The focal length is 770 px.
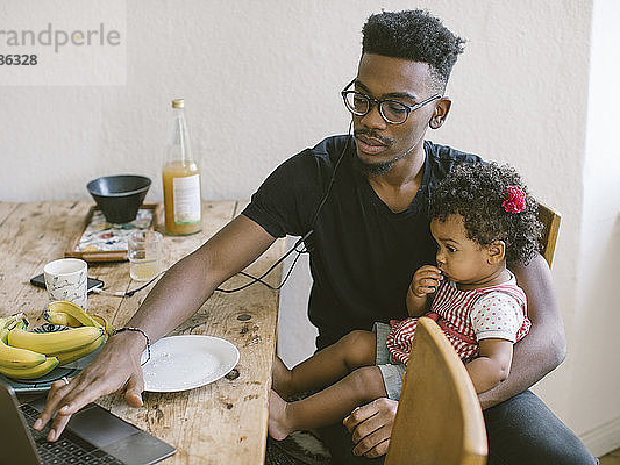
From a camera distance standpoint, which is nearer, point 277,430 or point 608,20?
point 277,430

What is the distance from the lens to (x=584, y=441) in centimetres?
246

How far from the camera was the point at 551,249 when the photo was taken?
5.58ft

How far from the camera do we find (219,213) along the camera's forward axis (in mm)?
2132

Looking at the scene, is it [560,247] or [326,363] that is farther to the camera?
[560,247]

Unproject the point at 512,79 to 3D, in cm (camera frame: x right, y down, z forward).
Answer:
(57, -43, 219)

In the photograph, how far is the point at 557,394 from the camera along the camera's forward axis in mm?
2420

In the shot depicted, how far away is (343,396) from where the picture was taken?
1538 mm

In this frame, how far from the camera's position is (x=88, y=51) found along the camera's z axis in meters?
2.14

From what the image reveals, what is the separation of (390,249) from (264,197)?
301mm

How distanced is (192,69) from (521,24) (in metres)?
0.93

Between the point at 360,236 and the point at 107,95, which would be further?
the point at 107,95

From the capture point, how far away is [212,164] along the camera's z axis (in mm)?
2241

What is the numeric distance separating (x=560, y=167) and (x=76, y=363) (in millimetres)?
1518

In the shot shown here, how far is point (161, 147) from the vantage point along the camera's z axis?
2.22m

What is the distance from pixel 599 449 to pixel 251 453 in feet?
5.89

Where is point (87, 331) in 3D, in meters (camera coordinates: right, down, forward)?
(-0.38, 0.17, 1.30)

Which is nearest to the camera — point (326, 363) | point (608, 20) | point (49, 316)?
point (49, 316)

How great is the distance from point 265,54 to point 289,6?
5.7 inches

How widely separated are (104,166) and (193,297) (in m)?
0.87

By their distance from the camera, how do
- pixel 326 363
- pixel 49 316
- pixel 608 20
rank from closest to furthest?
pixel 49 316 < pixel 326 363 < pixel 608 20

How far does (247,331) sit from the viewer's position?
144cm

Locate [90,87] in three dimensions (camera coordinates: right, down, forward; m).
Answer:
(-0.62, -0.41, 2.17)
